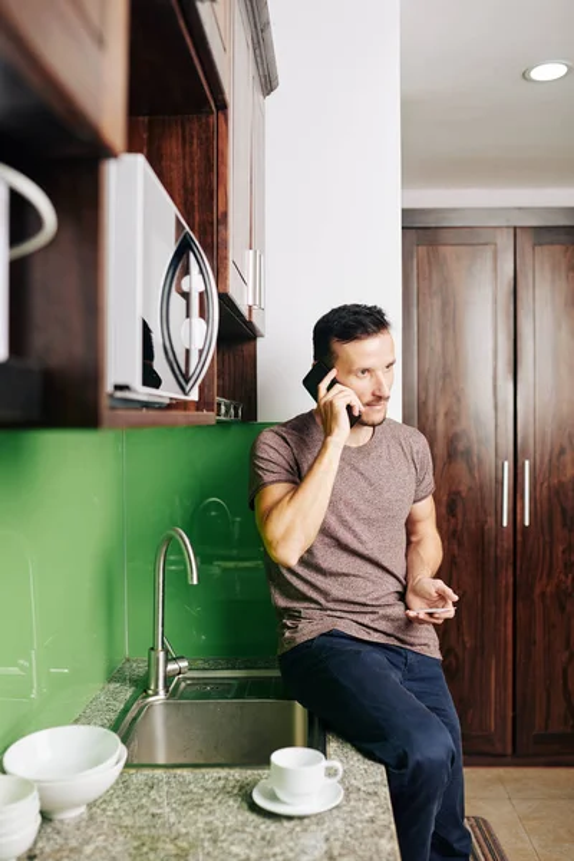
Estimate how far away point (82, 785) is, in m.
1.221
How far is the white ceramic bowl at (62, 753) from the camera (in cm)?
136.8
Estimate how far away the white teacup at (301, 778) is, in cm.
129.6
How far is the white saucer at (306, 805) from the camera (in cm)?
131.2
